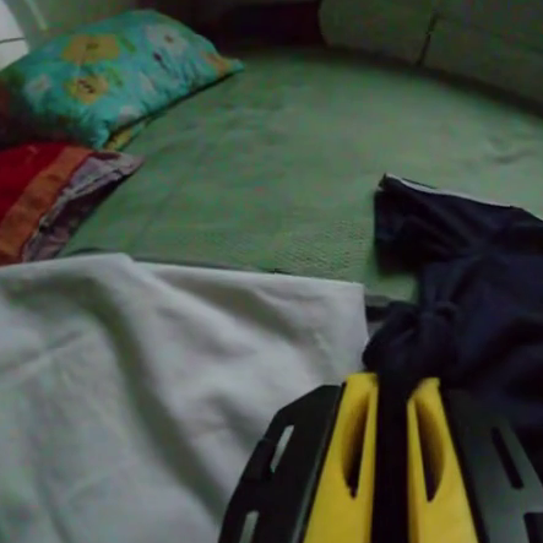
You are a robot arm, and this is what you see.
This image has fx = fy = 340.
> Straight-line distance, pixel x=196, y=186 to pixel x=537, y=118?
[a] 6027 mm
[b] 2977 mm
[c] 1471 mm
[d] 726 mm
[c] 1471 mm
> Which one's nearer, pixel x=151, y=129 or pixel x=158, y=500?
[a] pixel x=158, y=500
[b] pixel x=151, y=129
[a] pixel x=158, y=500
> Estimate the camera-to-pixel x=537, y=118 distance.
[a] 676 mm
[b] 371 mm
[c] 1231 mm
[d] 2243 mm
[c] 1231 mm
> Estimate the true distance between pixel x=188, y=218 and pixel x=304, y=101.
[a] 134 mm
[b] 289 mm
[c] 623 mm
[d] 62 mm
[c] 623 mm
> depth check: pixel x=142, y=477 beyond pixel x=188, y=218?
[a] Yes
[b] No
[b] No
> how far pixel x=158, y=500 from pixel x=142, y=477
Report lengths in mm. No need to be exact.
18 mm.
